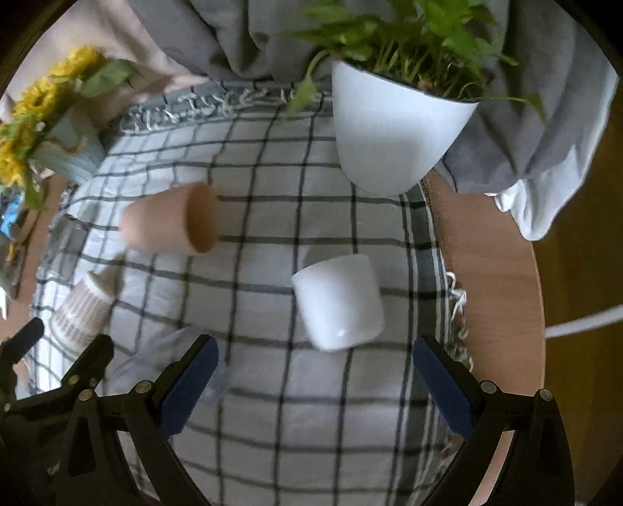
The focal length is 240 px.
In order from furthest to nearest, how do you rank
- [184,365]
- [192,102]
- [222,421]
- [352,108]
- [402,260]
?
[192,102], [402,260], [222,421], [352,108], [184,365]

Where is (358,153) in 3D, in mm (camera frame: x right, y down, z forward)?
(44, -116, 222)

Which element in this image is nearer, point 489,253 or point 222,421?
point 222,421

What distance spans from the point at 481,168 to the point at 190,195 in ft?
1.128

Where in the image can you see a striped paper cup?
(84,308)

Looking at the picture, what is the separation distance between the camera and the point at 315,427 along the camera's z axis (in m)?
0.192

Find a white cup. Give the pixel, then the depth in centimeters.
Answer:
(339, 302), 17.1 centimeters

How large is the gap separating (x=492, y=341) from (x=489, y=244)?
13.0 cm

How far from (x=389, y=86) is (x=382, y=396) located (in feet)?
0.859

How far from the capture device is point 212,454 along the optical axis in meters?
0.176

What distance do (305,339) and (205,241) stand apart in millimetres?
145

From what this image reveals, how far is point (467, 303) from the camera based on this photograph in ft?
0.779

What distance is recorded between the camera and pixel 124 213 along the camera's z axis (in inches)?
7.95

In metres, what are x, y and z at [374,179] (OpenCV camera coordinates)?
(0.067, -0.098, 0.249)

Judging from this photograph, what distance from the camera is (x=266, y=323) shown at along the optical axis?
225 mm

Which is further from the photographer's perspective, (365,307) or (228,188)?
(228,188)

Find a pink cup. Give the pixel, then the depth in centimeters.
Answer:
[168,224], 18.9 centimeters

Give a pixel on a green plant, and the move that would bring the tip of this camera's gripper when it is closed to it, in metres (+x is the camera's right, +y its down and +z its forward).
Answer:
(393, 129), offset (0.064, -0.150, 0.036)

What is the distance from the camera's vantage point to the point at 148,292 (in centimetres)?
23.1

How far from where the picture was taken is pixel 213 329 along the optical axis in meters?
0.222

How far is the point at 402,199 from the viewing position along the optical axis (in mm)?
272
